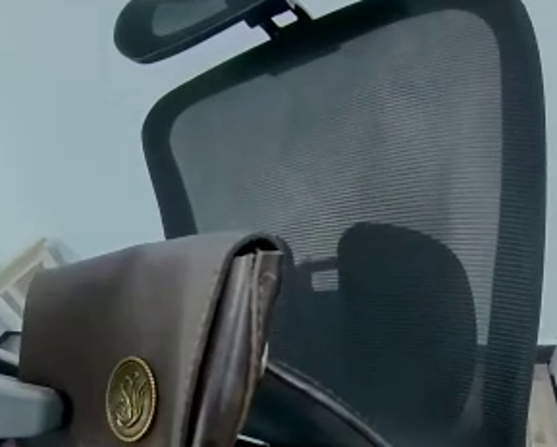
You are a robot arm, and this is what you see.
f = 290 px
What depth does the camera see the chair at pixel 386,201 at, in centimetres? 31.1 centimetres
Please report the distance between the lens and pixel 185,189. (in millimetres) 454 millimetres
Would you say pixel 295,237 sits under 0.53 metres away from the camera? yes
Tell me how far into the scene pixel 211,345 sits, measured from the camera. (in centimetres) 8.4 centimetres
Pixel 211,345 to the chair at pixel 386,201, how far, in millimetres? 268 millimetres
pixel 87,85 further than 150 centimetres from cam no
